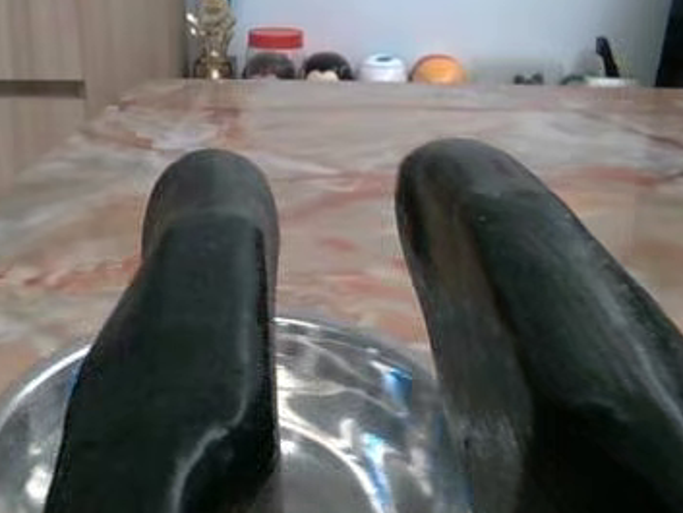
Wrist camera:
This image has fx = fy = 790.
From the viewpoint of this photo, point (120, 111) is 0.756 m away.
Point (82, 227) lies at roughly 0.488 m from the camera.
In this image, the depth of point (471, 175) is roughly 0.089 m.
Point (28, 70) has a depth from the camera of 0.920 m.
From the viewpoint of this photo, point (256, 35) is 1.275 m away.
